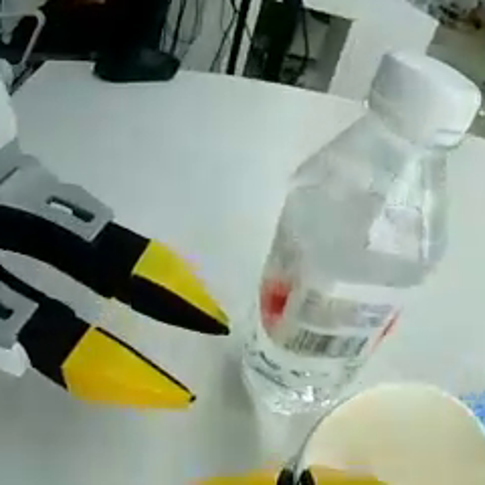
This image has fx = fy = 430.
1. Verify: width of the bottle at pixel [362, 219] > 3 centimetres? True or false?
True.
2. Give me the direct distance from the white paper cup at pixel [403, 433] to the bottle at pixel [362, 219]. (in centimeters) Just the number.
7.4
